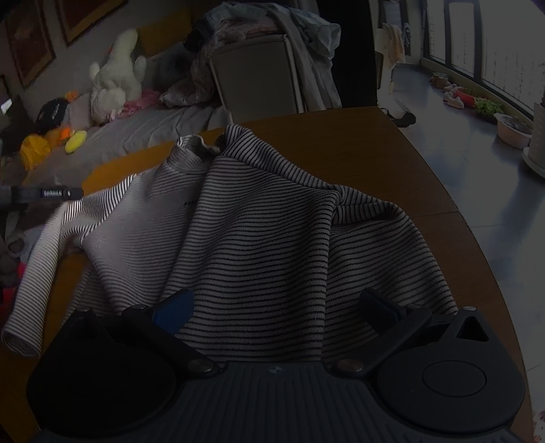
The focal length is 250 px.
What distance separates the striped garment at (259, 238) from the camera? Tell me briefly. Roughly 0.190 m from the viewpoint.
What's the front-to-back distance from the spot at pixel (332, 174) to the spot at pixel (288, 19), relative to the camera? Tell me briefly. The gap is 0.357 m.
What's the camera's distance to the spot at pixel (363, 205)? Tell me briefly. Roughly 0.183 m.
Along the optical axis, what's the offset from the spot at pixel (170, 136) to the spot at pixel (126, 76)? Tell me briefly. The gap is 0.251 m.
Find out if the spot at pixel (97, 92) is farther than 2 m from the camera no
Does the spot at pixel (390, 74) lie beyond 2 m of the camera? no
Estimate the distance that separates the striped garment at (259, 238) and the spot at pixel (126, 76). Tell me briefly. About 1.493 m apart.
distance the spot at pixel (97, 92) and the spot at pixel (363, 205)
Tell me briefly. Around 1.775 m, point to point.
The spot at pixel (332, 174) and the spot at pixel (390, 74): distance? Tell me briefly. Somewhere around 1.476 m.
